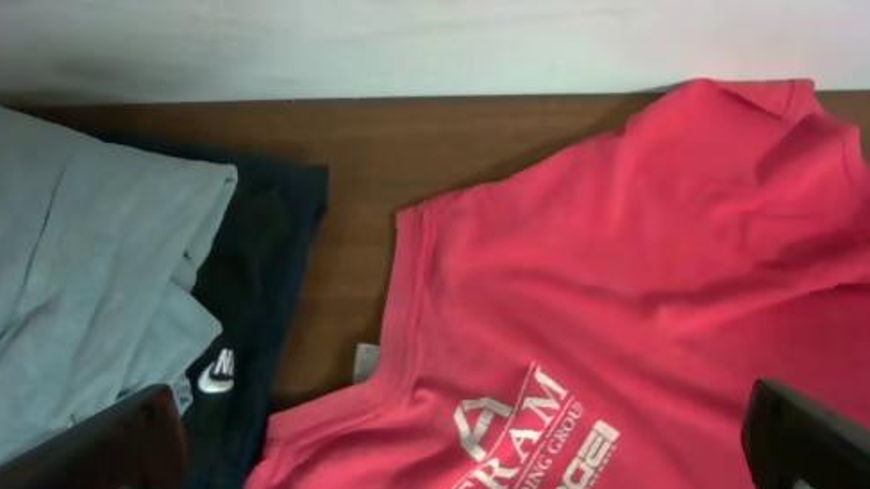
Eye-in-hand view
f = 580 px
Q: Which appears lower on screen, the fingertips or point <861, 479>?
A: In the frame, point <861, 479> appears lower than the fingertips.
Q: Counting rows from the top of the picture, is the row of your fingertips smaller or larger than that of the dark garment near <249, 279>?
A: The row number is larger for the fingertips.
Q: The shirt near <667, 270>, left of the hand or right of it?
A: Should be right.
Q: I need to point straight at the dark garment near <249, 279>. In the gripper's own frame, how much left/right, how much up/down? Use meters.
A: To line the gripper up with the dark garment near <249, 279> in its own frame, it should move 0.128 m left and 0.116 m down.
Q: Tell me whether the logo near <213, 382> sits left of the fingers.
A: yes
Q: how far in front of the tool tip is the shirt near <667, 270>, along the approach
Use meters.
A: Roughly 0.265 m ahead of the tips.
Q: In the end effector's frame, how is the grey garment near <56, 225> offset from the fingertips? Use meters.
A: The gripper should go 0.216 m left, 0.069 m down and 0.196 m forward.
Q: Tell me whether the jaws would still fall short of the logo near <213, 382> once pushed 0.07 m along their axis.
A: yes
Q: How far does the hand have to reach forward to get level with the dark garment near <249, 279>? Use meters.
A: 0.217 m along the approach axis.
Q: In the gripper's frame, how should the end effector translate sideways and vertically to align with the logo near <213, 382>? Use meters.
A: To line the gripper up with the logo near <213, 382> in its own frame, it should move 0.140 m left and 0.156 m down.
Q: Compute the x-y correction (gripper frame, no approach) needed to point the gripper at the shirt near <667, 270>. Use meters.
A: To center the shirt near <667, 270> on the tool axis, the gripper moves 0.137 m right and 0.140 m down.
